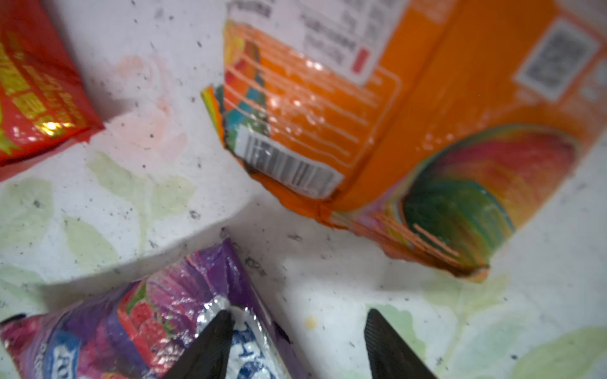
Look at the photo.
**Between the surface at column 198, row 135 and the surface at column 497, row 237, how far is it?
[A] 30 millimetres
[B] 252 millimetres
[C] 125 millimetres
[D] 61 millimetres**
C

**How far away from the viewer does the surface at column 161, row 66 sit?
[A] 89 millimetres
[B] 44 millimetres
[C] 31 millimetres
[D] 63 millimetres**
A

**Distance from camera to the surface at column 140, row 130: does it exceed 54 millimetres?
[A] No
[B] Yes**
B

